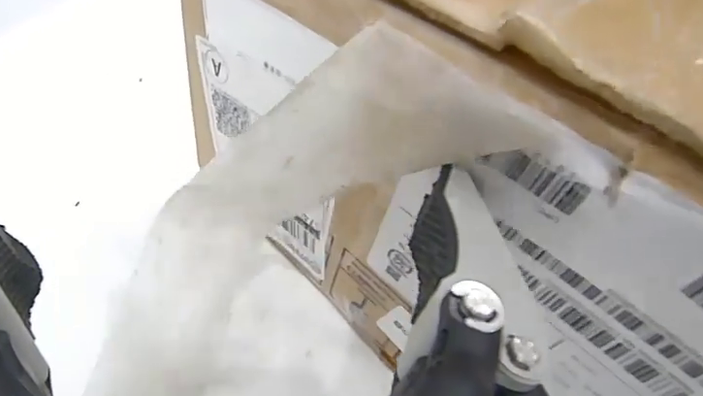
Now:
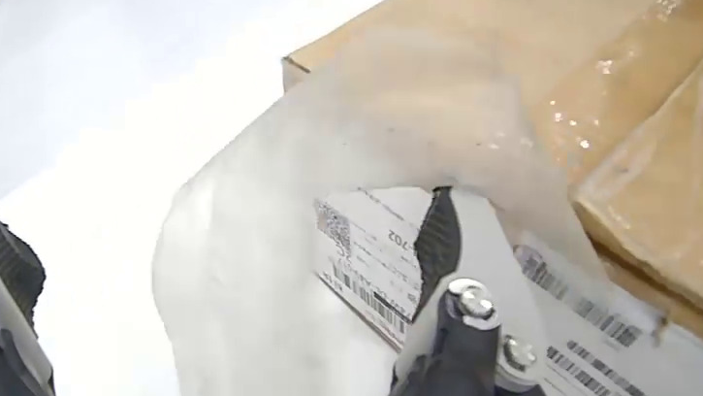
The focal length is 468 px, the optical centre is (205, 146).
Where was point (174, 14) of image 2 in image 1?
out of view
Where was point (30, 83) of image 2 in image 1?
out of view
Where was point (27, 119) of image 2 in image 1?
out of view
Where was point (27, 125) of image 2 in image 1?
out of view
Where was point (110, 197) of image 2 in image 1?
out of view
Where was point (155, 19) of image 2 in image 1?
out of view
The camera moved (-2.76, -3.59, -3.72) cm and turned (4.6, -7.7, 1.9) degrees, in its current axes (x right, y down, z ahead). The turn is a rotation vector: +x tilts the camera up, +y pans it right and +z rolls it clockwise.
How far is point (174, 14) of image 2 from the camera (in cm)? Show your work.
Same point in image 1: out of view, so can't triangulate
Estimated depth ≈ 189.9 cm
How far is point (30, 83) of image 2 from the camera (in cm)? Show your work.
Same point in image 1: out of view, so can't triangulate
Estimated depth ≈ 172.6 cm
